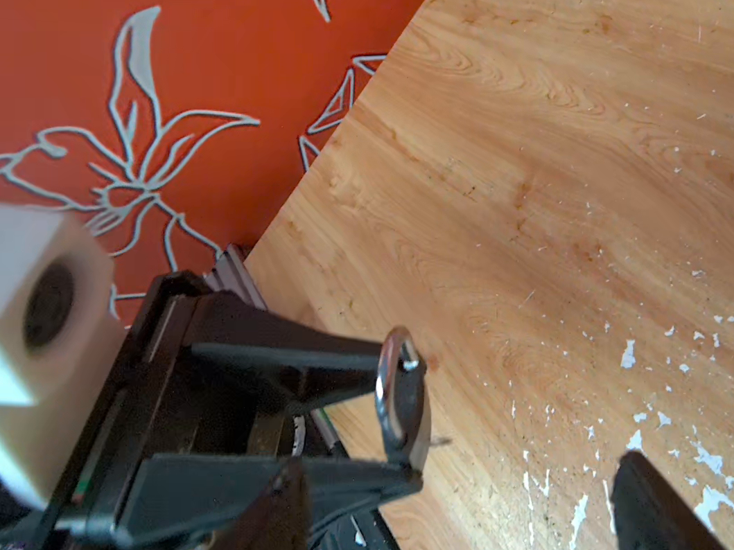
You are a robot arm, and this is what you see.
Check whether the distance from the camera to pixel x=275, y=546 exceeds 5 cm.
yes

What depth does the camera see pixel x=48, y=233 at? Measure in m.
0.117 m or so.

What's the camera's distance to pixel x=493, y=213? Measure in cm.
That's 43.6 cm.

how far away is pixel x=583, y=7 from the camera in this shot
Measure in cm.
42.4 cm or so.

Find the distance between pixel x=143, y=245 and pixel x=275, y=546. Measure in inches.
It comes to 26.5 in.

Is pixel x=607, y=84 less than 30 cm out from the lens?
no

